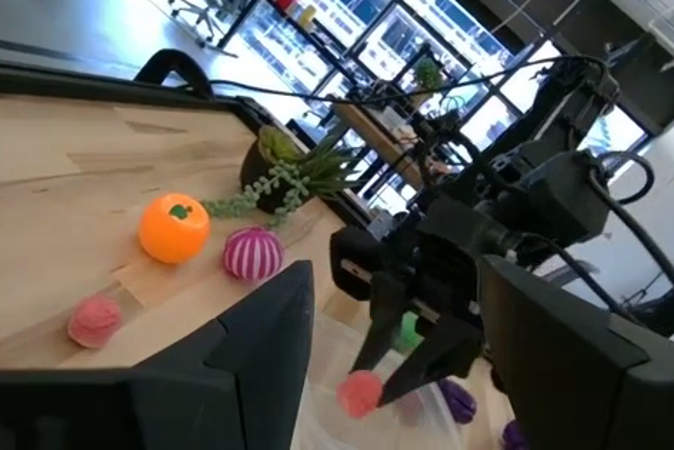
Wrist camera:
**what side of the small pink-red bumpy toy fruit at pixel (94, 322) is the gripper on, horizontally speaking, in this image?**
right

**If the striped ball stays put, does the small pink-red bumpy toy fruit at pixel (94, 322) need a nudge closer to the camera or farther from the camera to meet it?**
farther

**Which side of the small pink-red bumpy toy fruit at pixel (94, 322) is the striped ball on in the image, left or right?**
right

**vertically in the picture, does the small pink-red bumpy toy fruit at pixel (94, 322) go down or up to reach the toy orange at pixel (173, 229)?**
up

